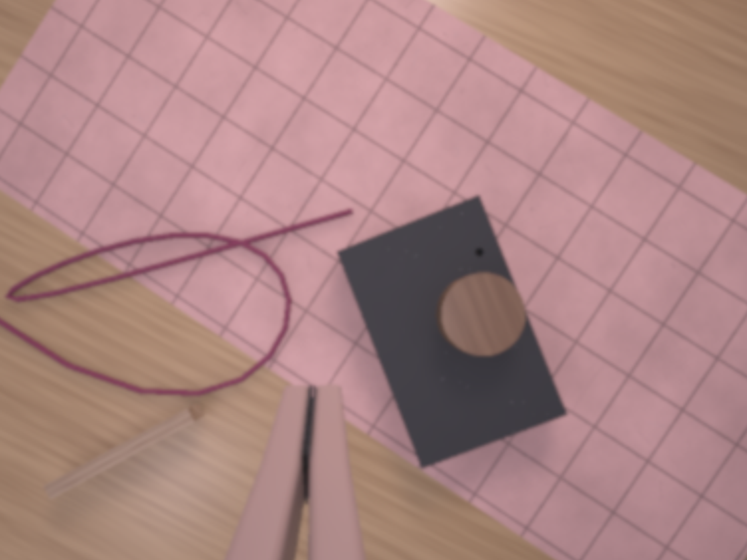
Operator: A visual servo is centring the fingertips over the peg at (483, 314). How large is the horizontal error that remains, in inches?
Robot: 3
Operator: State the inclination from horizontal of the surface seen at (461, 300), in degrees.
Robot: 0
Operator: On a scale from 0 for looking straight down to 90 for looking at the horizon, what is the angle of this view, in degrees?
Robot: 5
